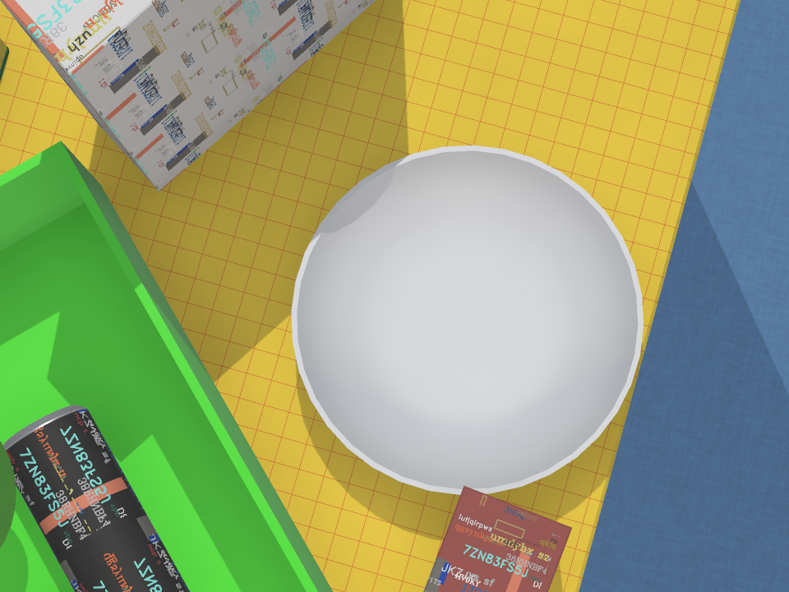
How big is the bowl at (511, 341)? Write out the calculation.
Real span ~ 18.8 cm
Edges: (311, 242), (624, 398)
Apparent span = sqrt((624 - 311)**2 + (398 - 242)**2) = 350 px
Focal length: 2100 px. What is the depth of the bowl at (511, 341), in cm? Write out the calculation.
Distance from the camera = focal length * real span / apparent span = 2100 * 18.8 / 350 = 112.8 cm
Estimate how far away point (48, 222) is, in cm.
117.9
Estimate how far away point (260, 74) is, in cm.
114.0
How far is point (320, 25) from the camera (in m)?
1.150
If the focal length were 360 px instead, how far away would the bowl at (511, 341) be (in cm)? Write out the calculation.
Distance from the camera = focal length * real span / apparent span = 360 * 18.8 / 350 = 19.3 cm
